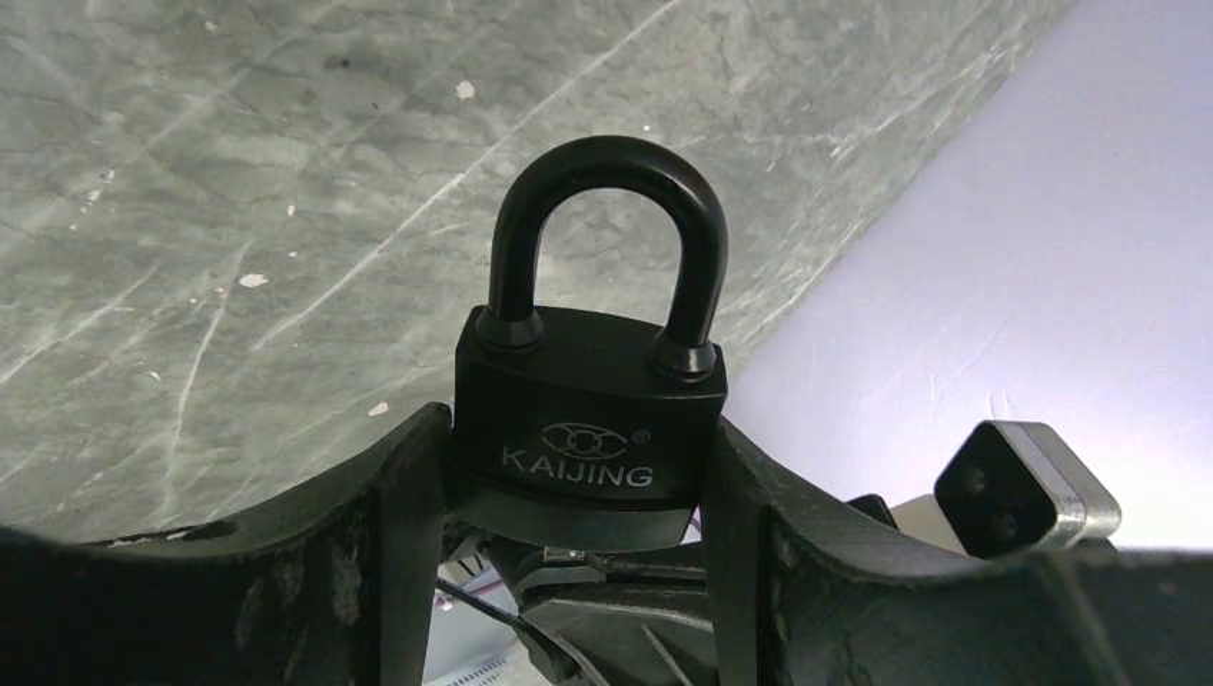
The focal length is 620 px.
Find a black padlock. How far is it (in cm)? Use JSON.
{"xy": [591, 389], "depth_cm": 11.8}
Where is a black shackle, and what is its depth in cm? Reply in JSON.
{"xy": [621, 163], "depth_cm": 10.3}
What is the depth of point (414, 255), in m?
0.243
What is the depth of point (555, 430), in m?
0.121
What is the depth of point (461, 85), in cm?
20.4
